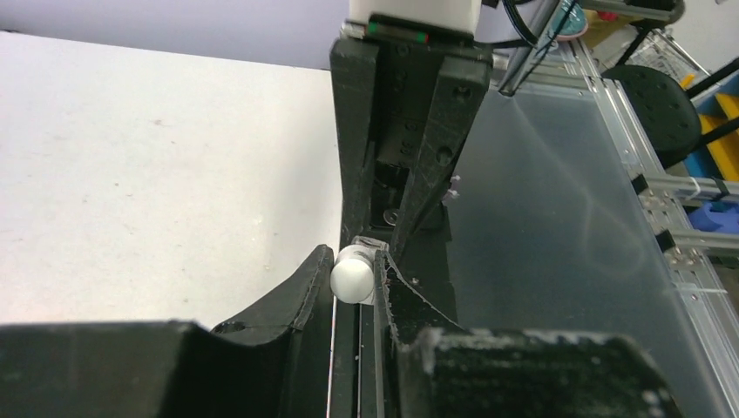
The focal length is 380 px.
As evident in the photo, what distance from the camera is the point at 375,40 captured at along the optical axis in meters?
0.17

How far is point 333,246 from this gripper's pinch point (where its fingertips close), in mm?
408

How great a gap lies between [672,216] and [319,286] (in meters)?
0.80

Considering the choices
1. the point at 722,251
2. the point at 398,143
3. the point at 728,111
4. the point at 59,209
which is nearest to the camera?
the point at 398,143

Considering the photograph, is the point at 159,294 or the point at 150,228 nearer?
the point at 159,294

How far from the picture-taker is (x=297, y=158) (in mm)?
628

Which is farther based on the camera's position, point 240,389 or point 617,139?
point 617,139

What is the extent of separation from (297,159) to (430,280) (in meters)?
0.29

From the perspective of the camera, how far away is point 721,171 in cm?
176.5

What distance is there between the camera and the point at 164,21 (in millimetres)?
715

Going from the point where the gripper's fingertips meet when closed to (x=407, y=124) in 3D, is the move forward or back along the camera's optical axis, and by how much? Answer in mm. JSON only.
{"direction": "forward", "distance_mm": 61}

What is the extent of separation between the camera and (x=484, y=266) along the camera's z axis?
57.3 centimetres

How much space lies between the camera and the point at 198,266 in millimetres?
508

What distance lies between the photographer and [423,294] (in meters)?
0.53

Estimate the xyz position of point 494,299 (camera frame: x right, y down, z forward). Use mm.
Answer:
(185, 124, 548)

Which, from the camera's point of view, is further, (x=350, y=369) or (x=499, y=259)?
(x=499, y=259)

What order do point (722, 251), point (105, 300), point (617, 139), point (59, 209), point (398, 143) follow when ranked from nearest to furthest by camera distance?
point (398, 143) → point (105, 300) → point (59, 209) → point (722, 251) → point (617, 139)

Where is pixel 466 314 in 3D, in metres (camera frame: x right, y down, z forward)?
(0.139, 0.142, 0.528)

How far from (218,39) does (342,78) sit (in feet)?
2.31

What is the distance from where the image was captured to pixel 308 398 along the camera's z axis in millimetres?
78

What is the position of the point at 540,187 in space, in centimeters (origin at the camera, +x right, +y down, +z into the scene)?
(31.0, -4.7, 67.2)

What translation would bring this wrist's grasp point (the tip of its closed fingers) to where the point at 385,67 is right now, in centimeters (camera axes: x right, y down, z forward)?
(1.4, -8.7, 3.2)

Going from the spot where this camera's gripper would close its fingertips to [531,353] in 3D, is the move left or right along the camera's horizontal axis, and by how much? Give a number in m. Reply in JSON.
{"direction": "right", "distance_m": 0.019}

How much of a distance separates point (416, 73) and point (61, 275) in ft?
1.75

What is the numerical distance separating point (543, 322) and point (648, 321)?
174 millimetres

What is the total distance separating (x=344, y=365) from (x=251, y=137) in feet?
1.30

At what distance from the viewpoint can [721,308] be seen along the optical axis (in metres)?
0.59
